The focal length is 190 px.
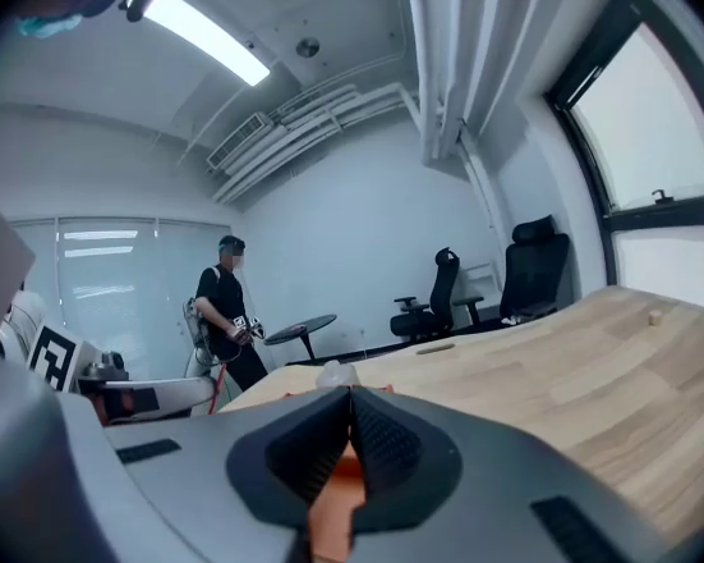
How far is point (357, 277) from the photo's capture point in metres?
2.224

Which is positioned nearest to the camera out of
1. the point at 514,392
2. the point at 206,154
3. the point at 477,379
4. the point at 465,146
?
the point at 514,392

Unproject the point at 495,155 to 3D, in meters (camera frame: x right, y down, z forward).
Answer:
(1.224, -1.093, 1.278)

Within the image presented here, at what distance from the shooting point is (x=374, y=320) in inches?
87.21

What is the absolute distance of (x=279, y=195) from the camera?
245.4cm

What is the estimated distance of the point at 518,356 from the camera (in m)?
0.338

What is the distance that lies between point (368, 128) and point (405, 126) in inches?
17.46

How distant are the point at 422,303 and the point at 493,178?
1441 mm

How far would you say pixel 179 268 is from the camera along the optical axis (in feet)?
5.602

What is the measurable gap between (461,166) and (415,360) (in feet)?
7.101

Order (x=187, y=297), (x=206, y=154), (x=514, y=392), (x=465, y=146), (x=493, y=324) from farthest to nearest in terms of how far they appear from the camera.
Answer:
(x=206, y=154) > (x=187, y=297) > (x=465, y=146) > (x=493, y=324) > (x=514, y=392)

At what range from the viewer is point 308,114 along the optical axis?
1.702 meters

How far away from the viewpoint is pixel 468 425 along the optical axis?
0.072 metres

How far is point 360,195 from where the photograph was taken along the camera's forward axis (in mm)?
2127

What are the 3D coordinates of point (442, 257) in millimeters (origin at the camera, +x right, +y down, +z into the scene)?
(852, -227, 1718)

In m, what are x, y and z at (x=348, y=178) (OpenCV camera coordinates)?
(-0.043, -1.226, 2.155)

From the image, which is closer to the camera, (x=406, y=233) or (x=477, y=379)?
(x=477, y=379)

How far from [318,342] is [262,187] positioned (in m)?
2.359

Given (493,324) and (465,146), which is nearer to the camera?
(493,324)

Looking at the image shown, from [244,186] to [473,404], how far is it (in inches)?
115.56

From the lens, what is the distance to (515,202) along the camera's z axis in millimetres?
1264

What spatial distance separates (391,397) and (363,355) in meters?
2.335

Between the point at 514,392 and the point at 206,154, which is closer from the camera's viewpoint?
the point at 514,392
